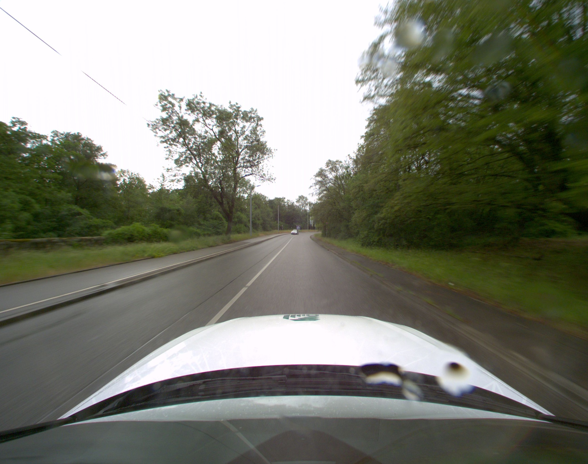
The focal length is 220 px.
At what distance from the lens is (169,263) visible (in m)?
10.1

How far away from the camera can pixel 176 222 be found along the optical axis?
29919mm

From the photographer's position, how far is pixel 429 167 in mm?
5928

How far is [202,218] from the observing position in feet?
129

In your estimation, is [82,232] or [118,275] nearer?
[118,275]

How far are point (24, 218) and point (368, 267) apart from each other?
26233 mm

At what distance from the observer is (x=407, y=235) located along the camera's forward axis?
16.0 metres

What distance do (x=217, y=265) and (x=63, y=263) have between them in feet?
17.9

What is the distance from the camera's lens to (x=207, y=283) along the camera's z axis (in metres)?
6.72

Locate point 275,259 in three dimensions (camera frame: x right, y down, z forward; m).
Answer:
(-1.31, 1.59, 12.44)

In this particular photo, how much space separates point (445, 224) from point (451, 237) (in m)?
1.00

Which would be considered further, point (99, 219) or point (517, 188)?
point (99, 219)

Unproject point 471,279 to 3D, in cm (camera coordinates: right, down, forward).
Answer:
(414, 115, 526)

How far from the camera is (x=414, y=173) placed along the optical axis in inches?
233

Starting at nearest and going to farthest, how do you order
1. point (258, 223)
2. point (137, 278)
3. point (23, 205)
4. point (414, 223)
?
point (137, 278)
point (414, 223)
point (23, 205)
point (258, 223)

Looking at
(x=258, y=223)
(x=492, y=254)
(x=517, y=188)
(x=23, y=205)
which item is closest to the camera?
(x=517, y=188)

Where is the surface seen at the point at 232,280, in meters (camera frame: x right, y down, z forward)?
(-2.12, 1.59, 7.16)

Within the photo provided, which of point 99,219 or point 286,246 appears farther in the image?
point 99,219

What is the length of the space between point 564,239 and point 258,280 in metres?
17.2

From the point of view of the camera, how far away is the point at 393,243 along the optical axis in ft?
52.0

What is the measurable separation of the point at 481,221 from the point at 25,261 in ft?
85.3

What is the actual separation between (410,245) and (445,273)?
12.0 meters

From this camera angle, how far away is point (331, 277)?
7315mm
